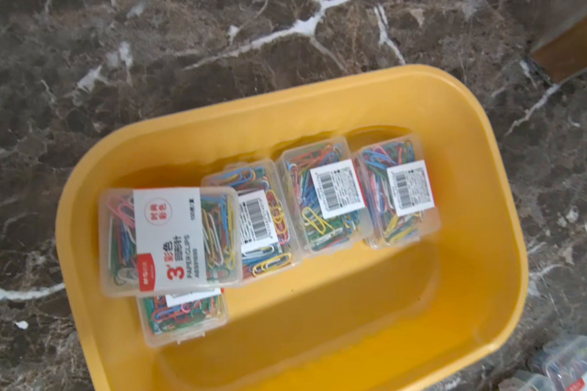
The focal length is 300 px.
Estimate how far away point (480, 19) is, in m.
0.270
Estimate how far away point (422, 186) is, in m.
0.211
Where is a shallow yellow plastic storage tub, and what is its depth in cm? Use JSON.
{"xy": [344, 331], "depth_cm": 22.0}
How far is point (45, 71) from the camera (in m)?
0.192
